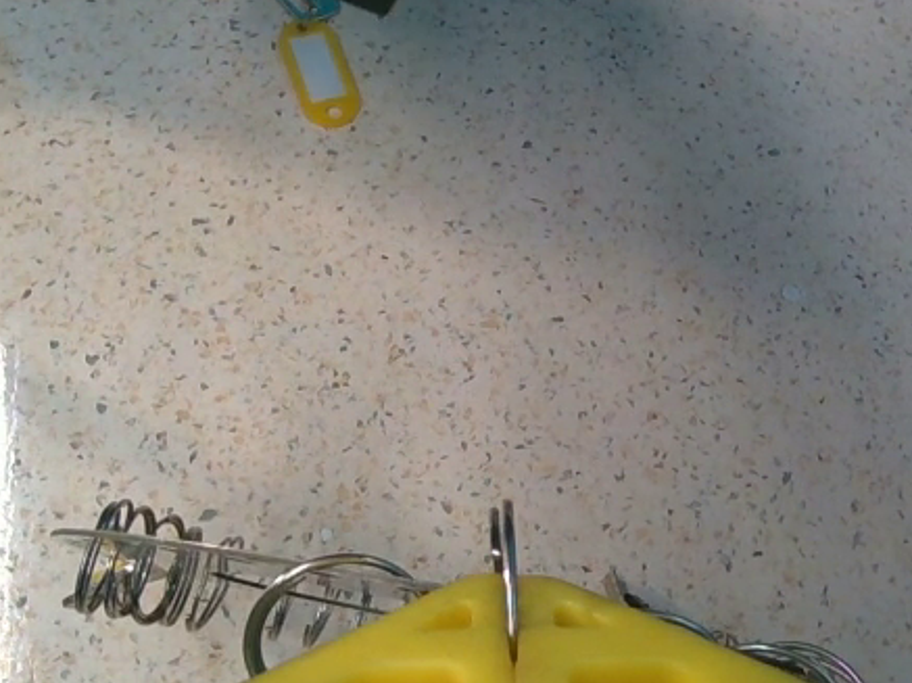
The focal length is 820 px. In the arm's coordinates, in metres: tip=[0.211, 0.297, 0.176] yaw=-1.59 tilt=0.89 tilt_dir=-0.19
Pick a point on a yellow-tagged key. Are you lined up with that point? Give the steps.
Yellow-tagged key: pixel (314, 55)
Going straight down, the gripper lands at: (401, 655)
Error right in the picture: about -0.045 m
Error up in the picture: about 0.213 m
Picture right, in the arm's axes = (cos(yaw), sin(yaw)) = (cos(-1.59), sin(-1.59)) = (-0.019, -1.000)
Picture up, in the arm's axes = (-sin(yaw), cos(yaw)) = (1.000, -0.019)
Move = error right * picture right + error up * picture up = -0.045 * (-0.019, -1.000) + 0.213 * (1.000, -0.019) = (0.214, 0.041) m
Target = tip + move = (0.211, 0.297) + (0.214, 0.041) = (0.425, 0.338) m
Distance to move = sqrt(0.214^2 + 0.041^2) = 0.218 m
Lined up (within 0.02 m)? 0.218 >= 0.02, so no
